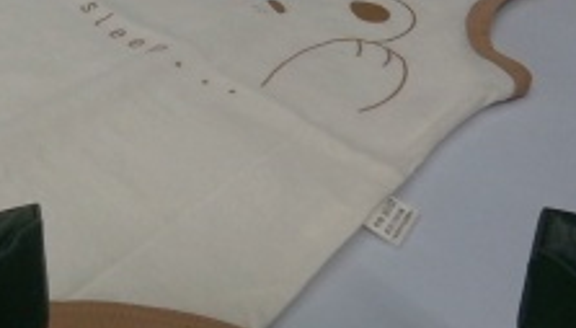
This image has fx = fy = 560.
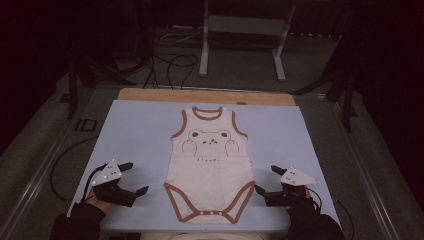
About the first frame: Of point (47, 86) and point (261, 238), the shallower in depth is point (261, 238).
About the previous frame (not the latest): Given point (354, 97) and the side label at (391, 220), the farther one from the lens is point (354, 97).
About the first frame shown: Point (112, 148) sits 0.202 m from the camera.
